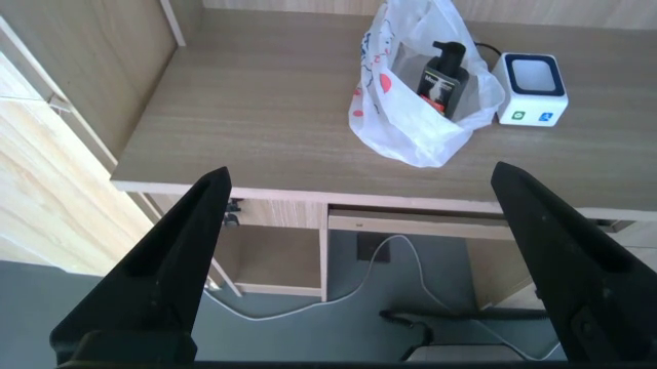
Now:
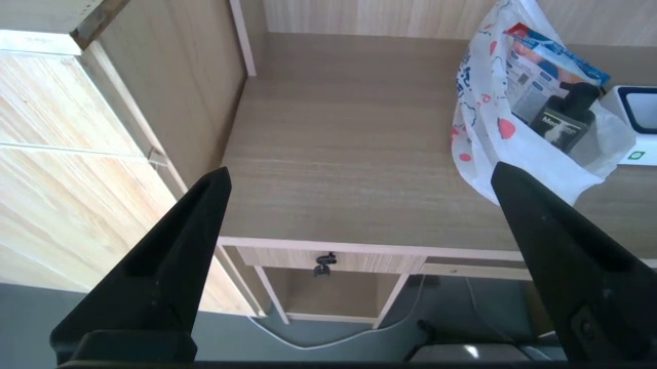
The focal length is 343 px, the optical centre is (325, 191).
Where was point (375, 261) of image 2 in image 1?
[283, 213]
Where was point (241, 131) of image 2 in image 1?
[163, 93]
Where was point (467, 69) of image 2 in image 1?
[368, 34]
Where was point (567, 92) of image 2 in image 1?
[440, 51]
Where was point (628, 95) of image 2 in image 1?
[514, 62]
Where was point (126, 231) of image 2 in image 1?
[55, 186]
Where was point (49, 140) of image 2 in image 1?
out of view
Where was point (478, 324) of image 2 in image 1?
[424, 297]
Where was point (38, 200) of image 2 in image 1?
out of view
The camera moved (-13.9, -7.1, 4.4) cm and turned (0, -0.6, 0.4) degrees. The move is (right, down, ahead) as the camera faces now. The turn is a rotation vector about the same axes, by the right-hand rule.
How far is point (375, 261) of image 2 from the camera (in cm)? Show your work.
Same point in image 1: (283, 213)
Lens distortion: small
Without the rotation = (283, 213) rotated by (0, 0.6, -0.4) degrees = (287, 213)
Disparity in x = 287 - 375 = -88 px
Pixels from centre = 287 - 325 = -38 px
Depth = (focal length · move right - pixels from centre · move ahead) / disparity = (343 · (-13.9) - (-38) · 4.4) / (-88) = (-4767.7 - (-167.2)) / (-88) = -4600.5 / (-88) = 52.3 cm
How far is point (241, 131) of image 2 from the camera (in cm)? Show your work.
Same point in image 1: (163, 93)
Lens distortion: small
Without the rotation = (163, 93) rotated by (0, 0.6, -0.4) degrees = (167, 95)
Disparity in x = 167 - 241 = -74 px
Pixels from centre = 167 - 325 = -158 px
Depth = (focal length · move right - pixels from centre · move ahead) / disparity = (343 · (-13.9) - (-158) · 4.4) / (-74) = (-4767.7 - (-695.2)) / (-74) = -4072.5 / (-74) = 55.0 cm
